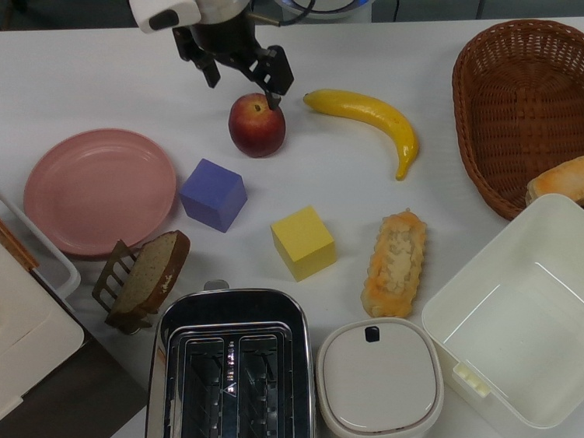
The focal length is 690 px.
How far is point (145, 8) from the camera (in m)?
0.73
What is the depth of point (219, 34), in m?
0.78
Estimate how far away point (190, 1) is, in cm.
72.4
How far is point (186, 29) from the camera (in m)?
0.85
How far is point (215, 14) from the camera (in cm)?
74.4
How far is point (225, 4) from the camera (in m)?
0.74
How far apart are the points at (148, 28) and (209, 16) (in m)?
0.07
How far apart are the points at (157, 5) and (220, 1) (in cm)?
6.5
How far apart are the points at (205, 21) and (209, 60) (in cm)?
9.4
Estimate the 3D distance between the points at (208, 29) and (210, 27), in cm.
0.4
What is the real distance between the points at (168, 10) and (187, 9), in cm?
1.9
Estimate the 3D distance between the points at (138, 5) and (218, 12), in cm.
8.3
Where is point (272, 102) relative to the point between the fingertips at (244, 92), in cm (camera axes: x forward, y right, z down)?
-2.4, 4.1, 2.0
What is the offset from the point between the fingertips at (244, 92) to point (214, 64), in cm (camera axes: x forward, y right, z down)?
-1.2, -3.8, -3.4
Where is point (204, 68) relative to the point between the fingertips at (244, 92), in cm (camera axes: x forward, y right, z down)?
-2.7, -4.7, -2.4
